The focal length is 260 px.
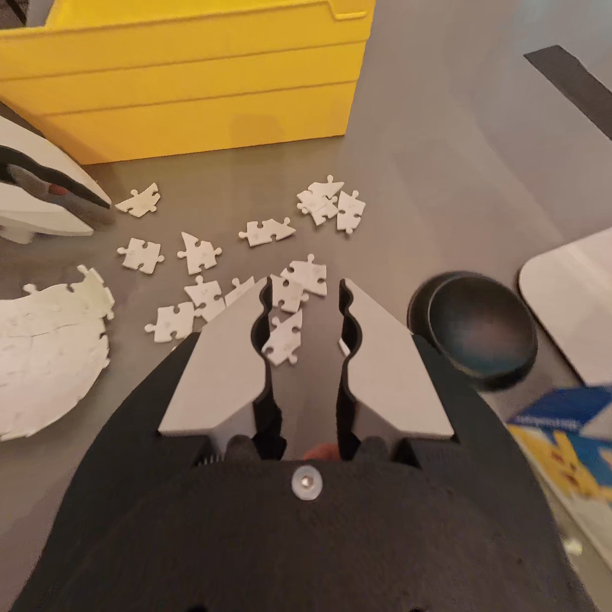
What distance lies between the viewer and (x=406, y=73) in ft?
0.963

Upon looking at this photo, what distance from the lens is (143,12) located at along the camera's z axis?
291 millimetres

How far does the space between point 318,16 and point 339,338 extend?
0.217 m

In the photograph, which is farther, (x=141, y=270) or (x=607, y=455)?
(x=141, y=270)

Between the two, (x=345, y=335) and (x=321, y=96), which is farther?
(x=321, y=96)

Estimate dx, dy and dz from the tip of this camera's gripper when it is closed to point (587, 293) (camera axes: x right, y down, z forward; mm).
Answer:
(213, 5, 42)

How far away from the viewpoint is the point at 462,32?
1.042ft

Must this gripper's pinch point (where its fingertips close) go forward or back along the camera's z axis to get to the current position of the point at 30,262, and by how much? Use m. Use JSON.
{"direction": "forward", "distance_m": 0.066}

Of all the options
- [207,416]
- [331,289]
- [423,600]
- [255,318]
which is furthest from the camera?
[331,289]

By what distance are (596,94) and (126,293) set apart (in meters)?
0.507

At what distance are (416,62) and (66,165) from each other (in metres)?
0.373

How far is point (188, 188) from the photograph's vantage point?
9.58 inches

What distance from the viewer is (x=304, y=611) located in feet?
0.119

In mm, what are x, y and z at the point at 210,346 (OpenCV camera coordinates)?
(-32, 14, 86)

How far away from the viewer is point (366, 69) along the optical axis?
0.297 meters

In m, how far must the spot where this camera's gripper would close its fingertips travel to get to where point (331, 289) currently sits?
0.056

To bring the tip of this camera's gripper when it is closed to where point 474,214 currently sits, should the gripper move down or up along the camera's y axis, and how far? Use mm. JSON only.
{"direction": "up", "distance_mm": 66}

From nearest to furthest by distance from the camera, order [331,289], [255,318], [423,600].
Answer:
[423,600] → [255,318] → [331,289]

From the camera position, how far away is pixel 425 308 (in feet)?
0.613

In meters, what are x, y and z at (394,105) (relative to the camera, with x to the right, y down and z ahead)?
(0.095, -0.215, 0.276)

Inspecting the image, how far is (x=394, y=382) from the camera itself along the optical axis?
0.075 metres

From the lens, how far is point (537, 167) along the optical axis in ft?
0.795

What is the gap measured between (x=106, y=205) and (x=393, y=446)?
0.887ft

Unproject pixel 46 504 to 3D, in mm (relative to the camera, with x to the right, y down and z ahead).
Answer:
(-160, 122, 158)

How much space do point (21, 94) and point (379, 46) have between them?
361mm

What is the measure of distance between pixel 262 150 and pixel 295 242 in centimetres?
11.4

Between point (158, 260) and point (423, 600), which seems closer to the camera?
point (423, 600)
